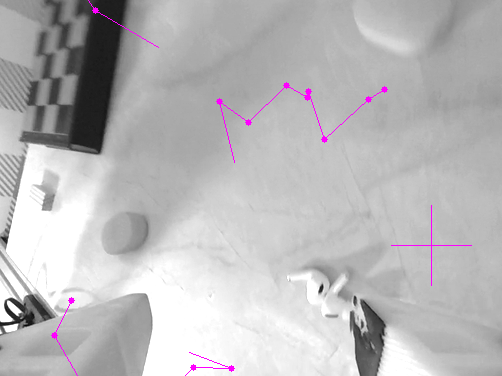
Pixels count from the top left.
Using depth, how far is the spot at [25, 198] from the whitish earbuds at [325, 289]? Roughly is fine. About 0.58 m
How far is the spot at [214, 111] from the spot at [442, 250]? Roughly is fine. About 0.22 m
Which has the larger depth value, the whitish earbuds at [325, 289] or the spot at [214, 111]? The spot at [214, 111]
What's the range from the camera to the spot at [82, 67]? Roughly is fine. About 0.40 m
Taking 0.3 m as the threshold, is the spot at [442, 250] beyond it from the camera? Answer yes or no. No
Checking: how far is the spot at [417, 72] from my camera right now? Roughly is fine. About 0.21 m
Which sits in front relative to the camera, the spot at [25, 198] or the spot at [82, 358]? The spot at [82, 358]
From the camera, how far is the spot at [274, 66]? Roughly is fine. About 0.28 m
